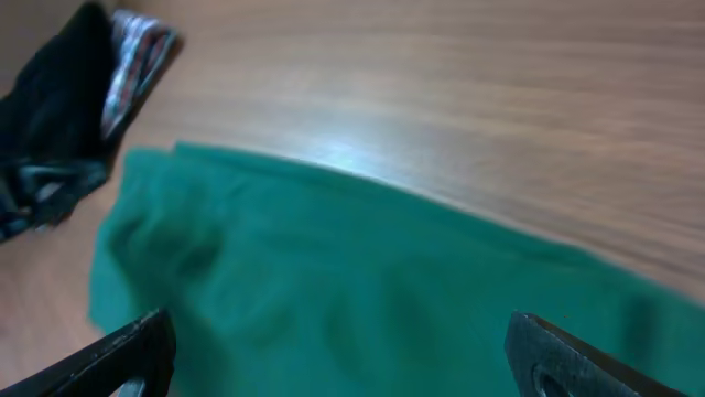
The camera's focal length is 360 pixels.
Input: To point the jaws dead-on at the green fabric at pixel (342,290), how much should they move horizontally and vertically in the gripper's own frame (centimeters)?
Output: The gripper should go 0.6 centimeters left and 10.1 centimeters down.
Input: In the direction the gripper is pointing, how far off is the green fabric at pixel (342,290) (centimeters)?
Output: 14.0 centimeters ahead.
